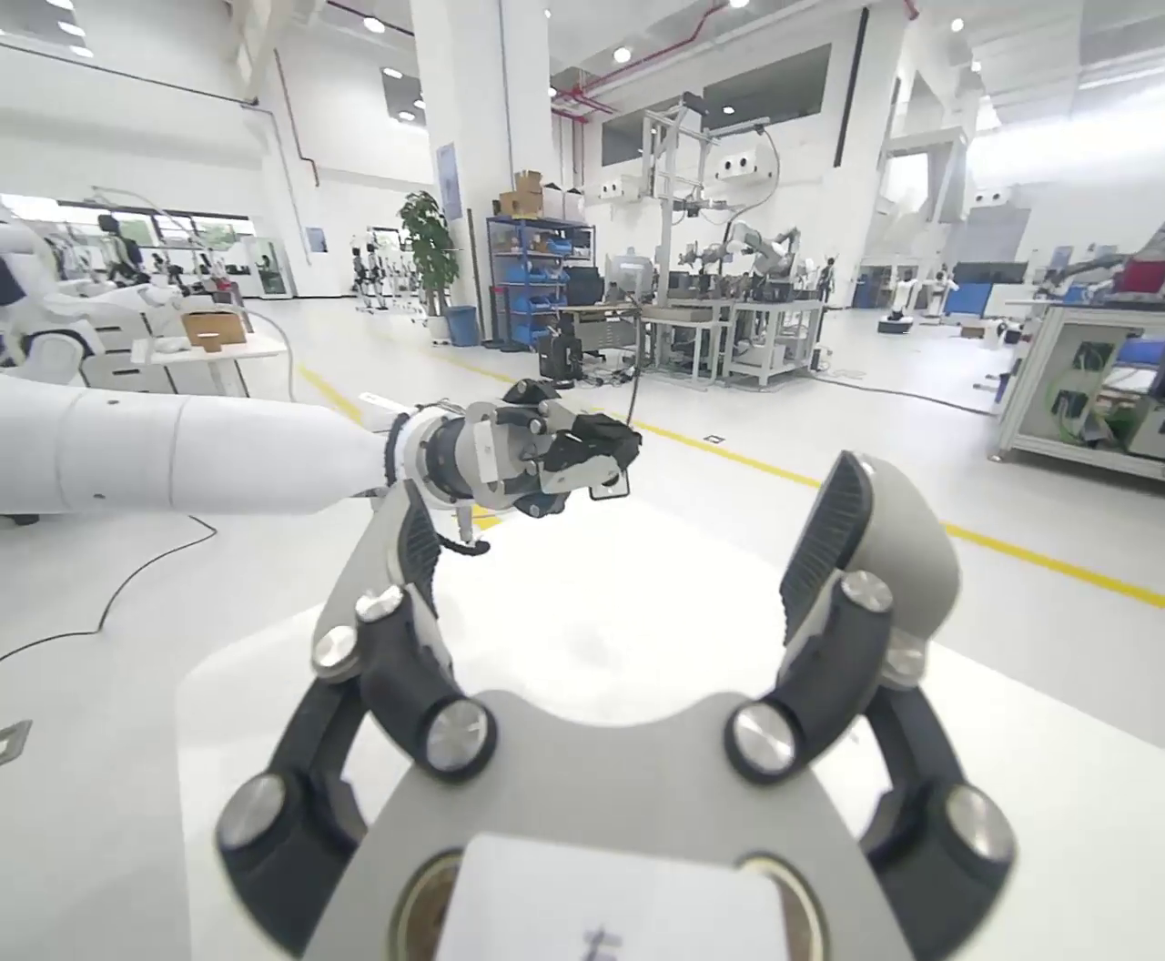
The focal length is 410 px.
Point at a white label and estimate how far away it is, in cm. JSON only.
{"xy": [523, 899], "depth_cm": 4.4}
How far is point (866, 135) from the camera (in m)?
4.876
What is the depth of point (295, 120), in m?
5.326
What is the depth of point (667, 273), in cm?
428.7
